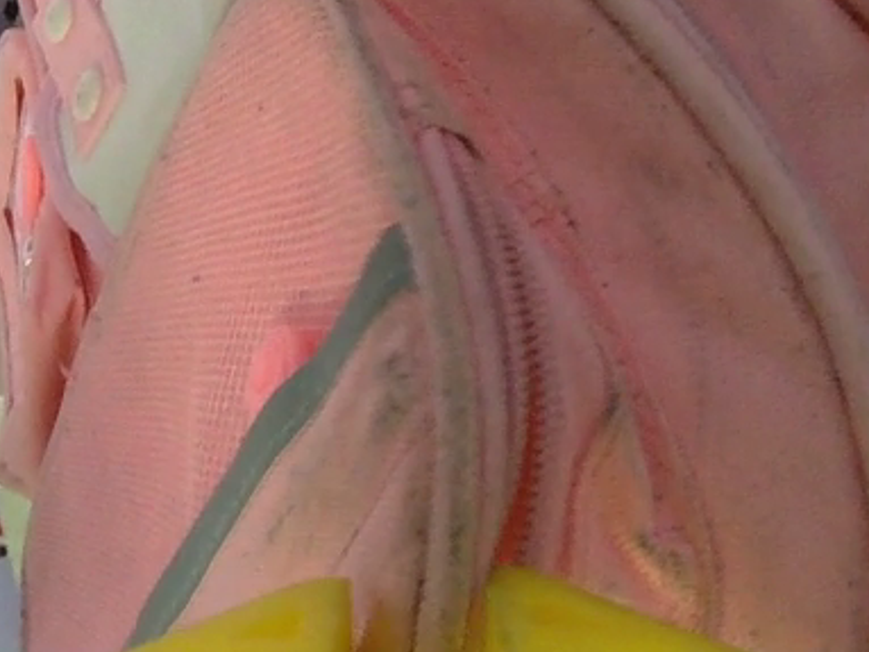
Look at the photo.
Prompt: how far r the fingers from the bag at (620, 176)
Response: around 6.1 cm

